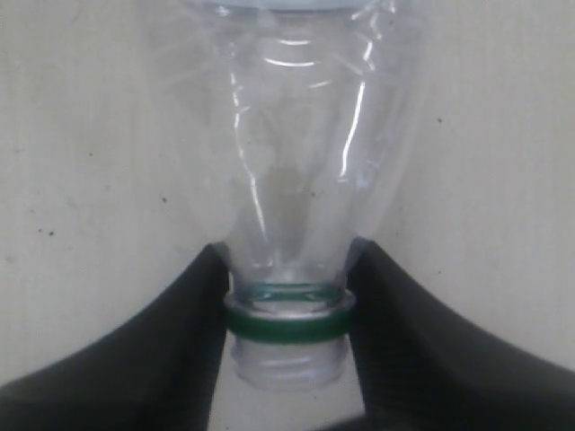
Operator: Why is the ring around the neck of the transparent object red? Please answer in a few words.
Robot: The ring is green, not red.
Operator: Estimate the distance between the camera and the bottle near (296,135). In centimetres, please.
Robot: 14.4 centimeters
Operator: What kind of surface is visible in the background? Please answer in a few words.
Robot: A pale, speckled surface
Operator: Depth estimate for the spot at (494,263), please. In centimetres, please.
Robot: 13.7 centimeters
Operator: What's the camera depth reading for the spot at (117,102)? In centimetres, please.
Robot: 14.8 centimeters
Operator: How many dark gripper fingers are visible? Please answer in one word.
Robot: Two
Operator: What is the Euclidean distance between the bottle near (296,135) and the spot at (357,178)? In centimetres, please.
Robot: 2.4 centimeters
